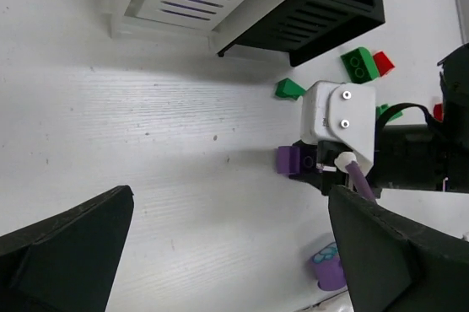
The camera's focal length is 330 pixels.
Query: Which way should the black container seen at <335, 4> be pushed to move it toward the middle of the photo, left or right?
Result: left
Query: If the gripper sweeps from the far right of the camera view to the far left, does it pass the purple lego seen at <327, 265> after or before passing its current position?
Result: before
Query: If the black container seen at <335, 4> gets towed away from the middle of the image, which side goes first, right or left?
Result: right
